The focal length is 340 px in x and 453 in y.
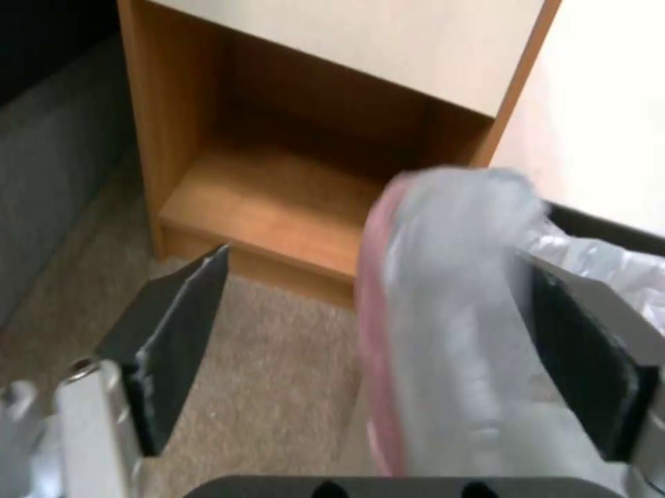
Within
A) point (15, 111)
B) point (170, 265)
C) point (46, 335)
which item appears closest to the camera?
point (15, 111)

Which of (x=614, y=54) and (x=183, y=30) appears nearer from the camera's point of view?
(x=183, y=30)

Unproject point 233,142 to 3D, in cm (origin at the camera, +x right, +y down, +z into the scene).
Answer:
(-16.6, -13.3, 56.5)

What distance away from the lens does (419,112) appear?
0.630 meters

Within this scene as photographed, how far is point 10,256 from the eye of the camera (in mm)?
376

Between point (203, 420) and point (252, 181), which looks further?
point (252, 181)

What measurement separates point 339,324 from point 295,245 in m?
0.106

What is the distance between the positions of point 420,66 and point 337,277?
0.230 m

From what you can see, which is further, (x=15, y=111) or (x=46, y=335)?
(x=46, y=335)

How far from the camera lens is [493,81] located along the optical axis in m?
0.304

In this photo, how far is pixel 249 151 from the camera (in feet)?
1.838

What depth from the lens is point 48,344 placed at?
39.1 cm

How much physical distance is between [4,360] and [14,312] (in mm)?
49

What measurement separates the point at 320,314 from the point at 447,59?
30.0 centimetres

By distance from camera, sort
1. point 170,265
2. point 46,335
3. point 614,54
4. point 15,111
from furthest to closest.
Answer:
1. point 614,54
2. point 170,265
3. point 46,335
4. point 15,111

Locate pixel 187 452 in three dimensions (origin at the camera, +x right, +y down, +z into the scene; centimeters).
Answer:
(-15.3, 16.2, 35.2)

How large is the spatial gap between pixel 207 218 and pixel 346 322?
0.735ft

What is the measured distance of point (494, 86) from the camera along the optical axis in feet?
1.003

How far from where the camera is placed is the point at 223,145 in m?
0.554

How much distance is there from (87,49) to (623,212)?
0.990 m

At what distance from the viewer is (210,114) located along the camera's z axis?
0.550 m

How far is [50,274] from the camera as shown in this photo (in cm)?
43.6

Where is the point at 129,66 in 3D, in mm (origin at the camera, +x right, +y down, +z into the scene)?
(-212, -142, 348)
